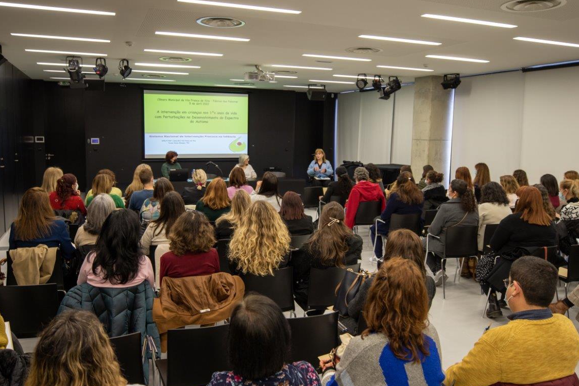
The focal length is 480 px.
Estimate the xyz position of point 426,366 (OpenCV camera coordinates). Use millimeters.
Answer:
(569, 721, 1997)

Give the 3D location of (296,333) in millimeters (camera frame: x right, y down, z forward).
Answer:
(43, 827, 2810)

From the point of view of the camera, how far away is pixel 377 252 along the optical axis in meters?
7.10

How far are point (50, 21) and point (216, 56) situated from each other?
3.30 m

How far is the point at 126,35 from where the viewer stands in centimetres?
658

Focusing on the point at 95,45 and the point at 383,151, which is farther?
the point at 383,151

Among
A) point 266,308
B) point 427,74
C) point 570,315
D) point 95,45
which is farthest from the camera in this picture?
point 427,74

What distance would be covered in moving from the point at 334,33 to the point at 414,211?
259 cm

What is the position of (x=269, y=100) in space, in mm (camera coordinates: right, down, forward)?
(-656, -3105, 16022)

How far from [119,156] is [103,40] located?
306 inches

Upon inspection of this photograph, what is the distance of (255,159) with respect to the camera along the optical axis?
15938 millimetres

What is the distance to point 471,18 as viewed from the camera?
511 centimetres

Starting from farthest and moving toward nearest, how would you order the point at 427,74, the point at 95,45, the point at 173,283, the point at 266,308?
1. the point at 427,74
2. the point at 95,45
3. the point at 173,283
4. the point at 266,308

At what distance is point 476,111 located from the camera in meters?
11.0

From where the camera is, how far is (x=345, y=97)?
1665 cm

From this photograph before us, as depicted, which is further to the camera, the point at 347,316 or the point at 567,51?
the point at 567,51

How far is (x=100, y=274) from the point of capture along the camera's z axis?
2.97m

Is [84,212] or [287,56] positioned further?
[287,56]

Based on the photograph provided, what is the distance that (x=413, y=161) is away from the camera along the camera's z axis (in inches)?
468

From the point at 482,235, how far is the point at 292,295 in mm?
2968

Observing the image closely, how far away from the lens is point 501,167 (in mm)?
10376

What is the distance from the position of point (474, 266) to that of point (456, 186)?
4.25ft

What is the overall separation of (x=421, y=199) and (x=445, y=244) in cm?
109
